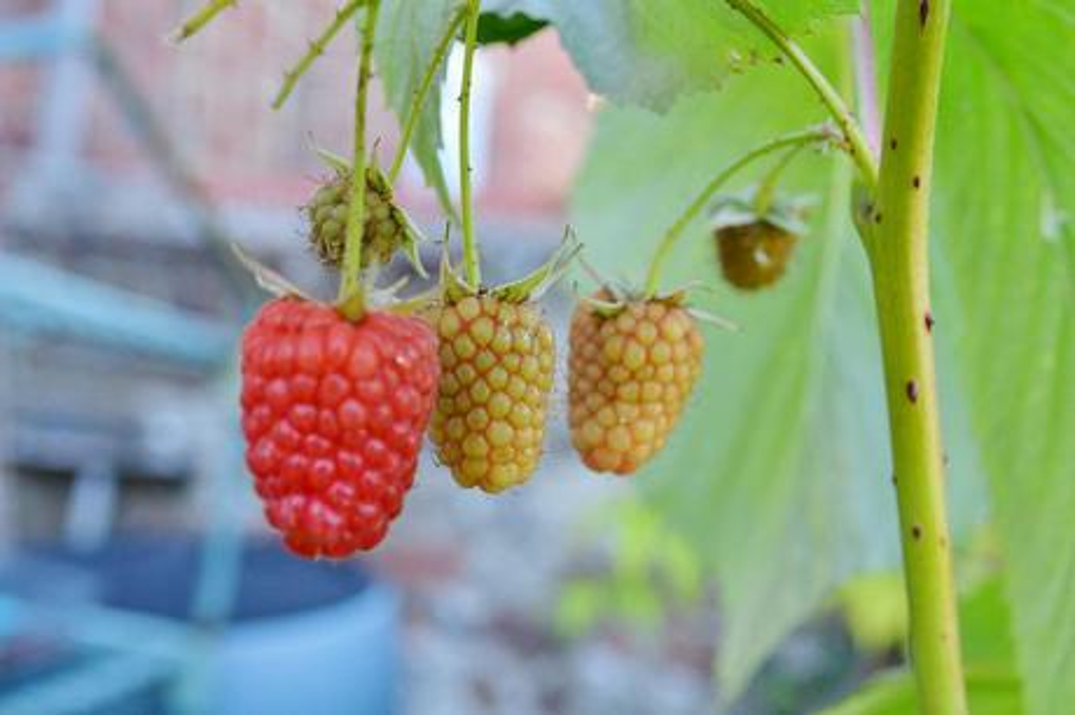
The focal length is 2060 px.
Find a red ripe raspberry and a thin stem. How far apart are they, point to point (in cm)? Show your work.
Red ripe raspberry: pixel (335, 421), depth ≈ 19.0 cm
Thin stem: pixel (716, 188), depth ≈ 23.0 cm
Difference in the image plane ≈ 4.6 cm
Depth difference = 23.0 - 19.0 = 4.0 cm
Straight-line distance = sqrt(difference in the image plane^2 + depth difference^2) = sqrt(4.6^2 + 4.0^2) = 6.1 cm
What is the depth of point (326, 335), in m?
0.190
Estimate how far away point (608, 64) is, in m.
0.209
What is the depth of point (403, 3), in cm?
21.1
